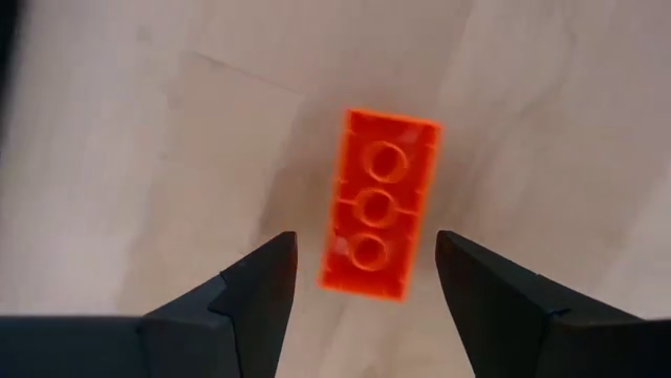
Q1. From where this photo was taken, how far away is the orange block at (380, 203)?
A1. 4.3in

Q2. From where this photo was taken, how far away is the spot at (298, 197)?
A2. 5.2in

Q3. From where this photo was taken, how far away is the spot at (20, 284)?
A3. 5.6in

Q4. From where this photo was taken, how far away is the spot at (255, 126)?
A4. 5.0in

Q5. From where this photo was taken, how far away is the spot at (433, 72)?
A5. 4.8in

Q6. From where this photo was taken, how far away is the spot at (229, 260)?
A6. 5.4in

